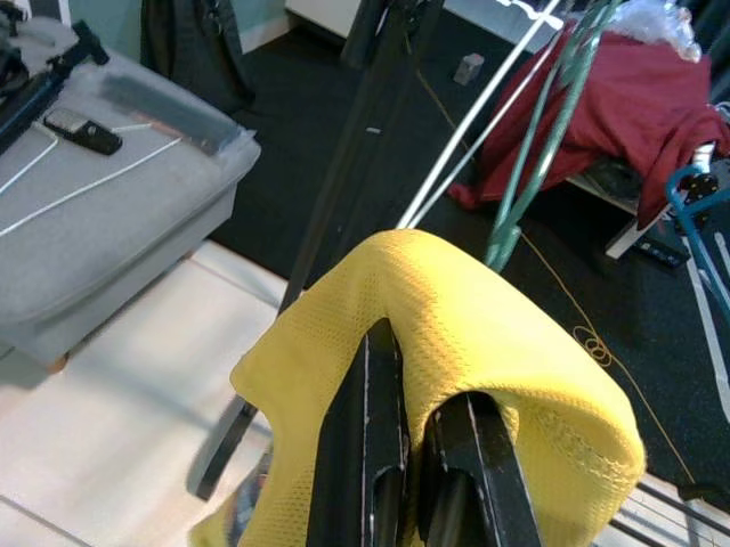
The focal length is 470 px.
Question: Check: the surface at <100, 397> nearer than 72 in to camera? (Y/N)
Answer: Y

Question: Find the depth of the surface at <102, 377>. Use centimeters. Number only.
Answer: 88.6

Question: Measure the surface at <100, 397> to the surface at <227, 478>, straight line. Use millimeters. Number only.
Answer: 283

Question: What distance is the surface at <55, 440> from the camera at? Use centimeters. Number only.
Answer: 79.8

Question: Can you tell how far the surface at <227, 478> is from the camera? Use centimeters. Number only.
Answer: 85.2

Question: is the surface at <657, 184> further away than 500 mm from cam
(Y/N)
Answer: Y

